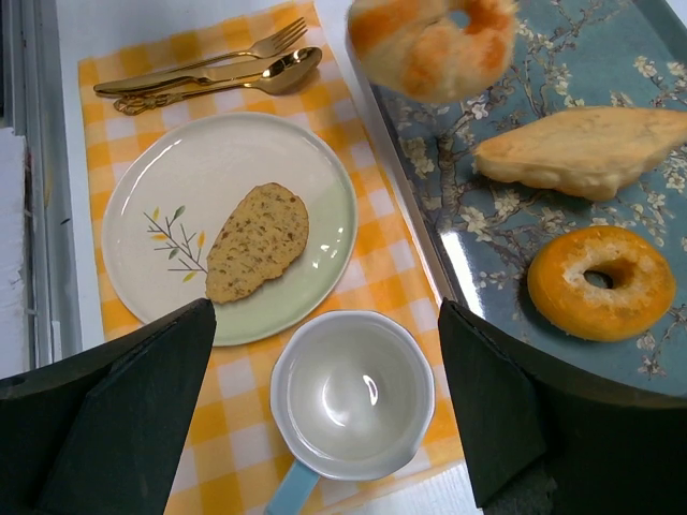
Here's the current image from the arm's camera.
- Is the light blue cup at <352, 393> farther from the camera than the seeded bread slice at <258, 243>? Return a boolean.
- False
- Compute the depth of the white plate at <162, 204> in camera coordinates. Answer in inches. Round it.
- 14 inches
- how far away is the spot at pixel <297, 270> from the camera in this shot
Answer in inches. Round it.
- 13 inches
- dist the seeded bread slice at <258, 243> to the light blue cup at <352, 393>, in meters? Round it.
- 0.14 meters
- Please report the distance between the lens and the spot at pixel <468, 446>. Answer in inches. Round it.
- 5 inches
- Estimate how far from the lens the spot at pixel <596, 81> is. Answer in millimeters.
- 394 millimeters
